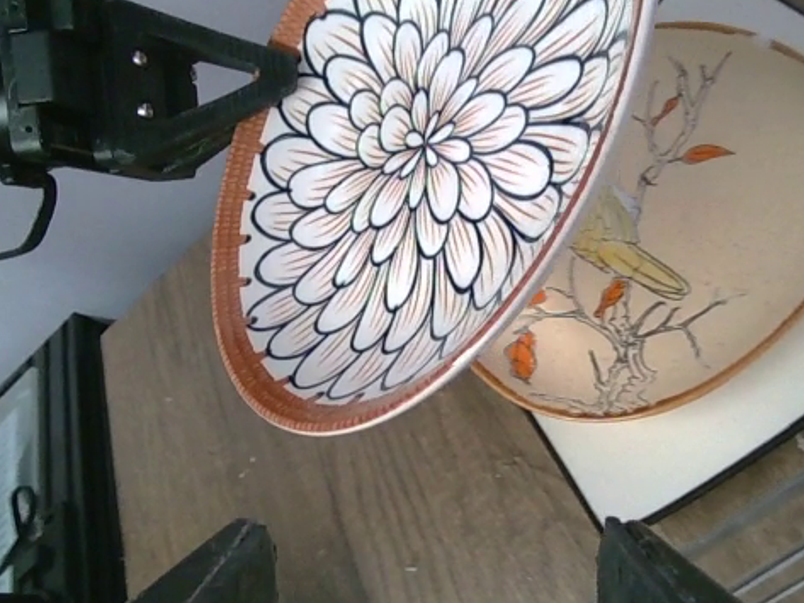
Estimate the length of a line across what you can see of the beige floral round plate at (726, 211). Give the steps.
Actual size: about 17.5 cm
Opposite edges: (603, 418), (799, 54)
Size in the image = sqrt((799 - 603)^2 + (418 - 54)^2) = 413 px
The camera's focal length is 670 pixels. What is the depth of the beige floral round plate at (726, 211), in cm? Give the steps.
Depth = focal length * actual size / size in the image = 670 * 17.5 / 413 = 28.4 cm
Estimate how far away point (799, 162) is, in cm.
26.9
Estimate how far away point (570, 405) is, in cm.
27.8
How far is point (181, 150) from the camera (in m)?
0.289
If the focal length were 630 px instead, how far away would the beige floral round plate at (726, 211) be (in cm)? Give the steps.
Depth = focal length * actual size / size in the image = 630 * 17.5 / 413 = 26.7 cm
